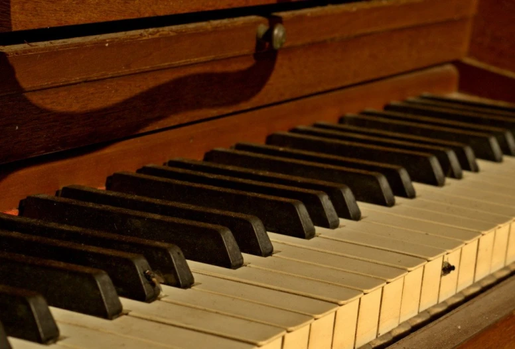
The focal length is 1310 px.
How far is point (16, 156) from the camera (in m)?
0.490
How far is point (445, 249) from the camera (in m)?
0.495
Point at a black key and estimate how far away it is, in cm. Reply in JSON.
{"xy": [141, 226], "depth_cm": 47.4}
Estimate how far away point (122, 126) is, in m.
0.539
